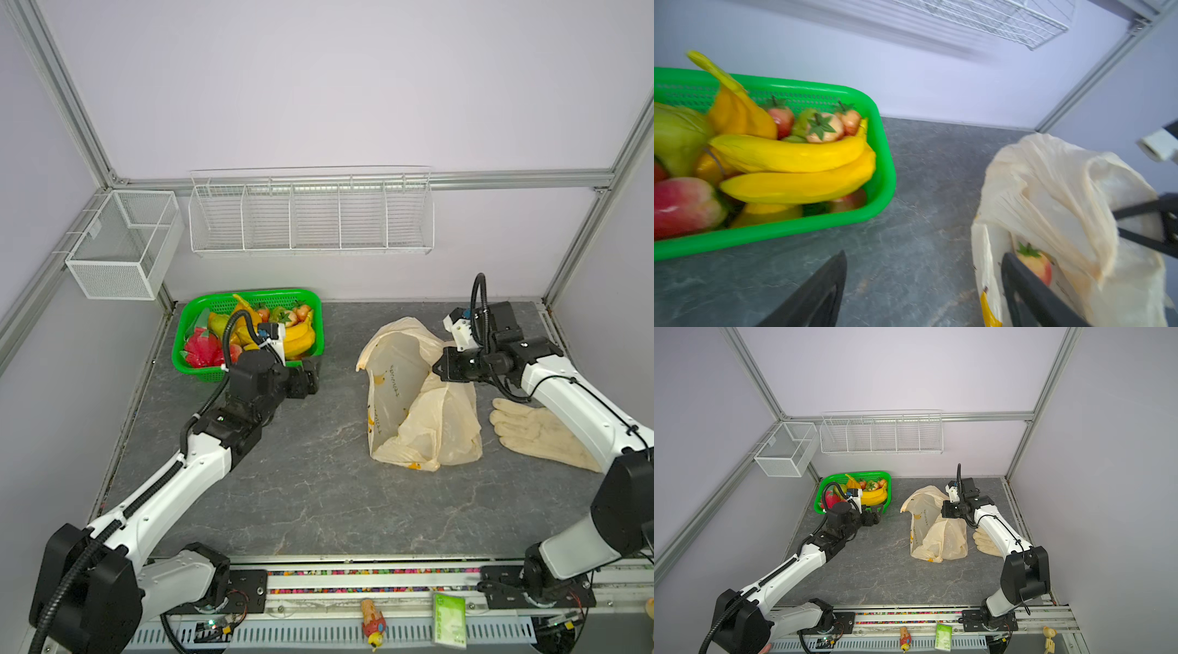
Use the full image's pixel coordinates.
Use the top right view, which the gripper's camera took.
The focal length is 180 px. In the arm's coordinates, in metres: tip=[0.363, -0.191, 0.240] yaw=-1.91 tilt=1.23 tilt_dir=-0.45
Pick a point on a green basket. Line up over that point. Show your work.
Green basket: pixel (781, 231)
Spot straight below the gripper: (867, 316)
Error right in the picture: about -0.111 m
Error up in the picture: about 0.055 m
Picture right, in the arm's axes = (cos(yaw), sin(yaw)) = (cos(-1.91), sin(-1.91)) = (-0.333, -0.943)
Picture up, in the arm's axes = (-sin(yaw), cos(yaw)) = (0.943, -0.333)
Move = error right * picture right + error up * picture up = -0.111 * (-0.333, -0.943) + 0.055 * (0.943, -0.333) = (0.089, 0.086) m
New position = tip + move = (0.363, -0.191) + (0.089, 0.086) = (0.452, -0.105) m
Distance to move = sqrt(0.089^2 + 0.086^2) = 0.124 m
Lined up to begin with (within 0.02 m)? 0.124 >= 0.02, so no
